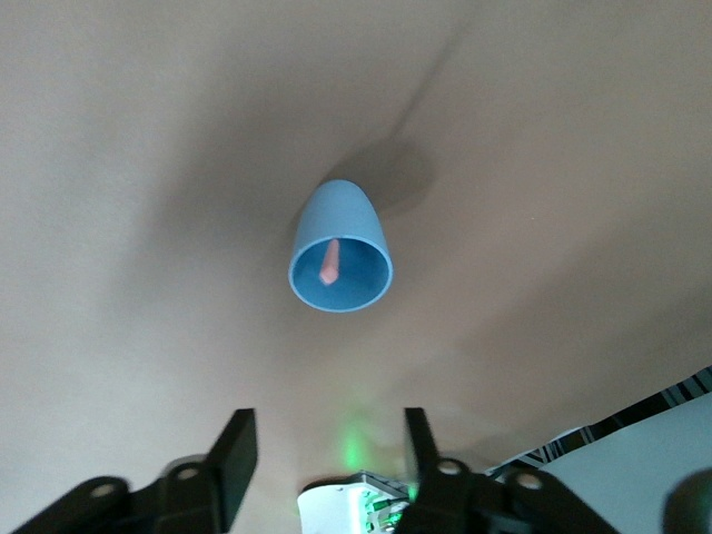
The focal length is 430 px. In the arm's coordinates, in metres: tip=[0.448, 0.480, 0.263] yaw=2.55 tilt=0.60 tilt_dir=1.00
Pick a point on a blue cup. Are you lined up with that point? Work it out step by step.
Blue cup: pixel (339, 211)
Where the gripper would land if lowered vertically: (337, 136)
Gap right in the picture: about 0.003 m
Gap up in the picture: about -0.027 m
Picture right, in the arm's axes = (cos(yaw), sin(yaw)) = (cos(2.55), sin(2.55)) = (-0.830, 0.558)
Picture up, in the arm's axes = (-sin(yaw), cos(yaw)) = (-0.558, -0.830)
Move = gap right * picture right + gap up * picture up = 0.003 * (-0.830, 0.558) + (-0.027) * (-0.558, -0.830) = (0.013, 0.024) m
Goal = tip + move = (0.448, 0.480) + (0.013, 0.024) = (0.461, 0.504) m
Length of the move = sqrt(0.013^2 + 0.024^2) = 0.027 m
Lined up (within 0.02 m)? 0.027 >= 0.02, so no
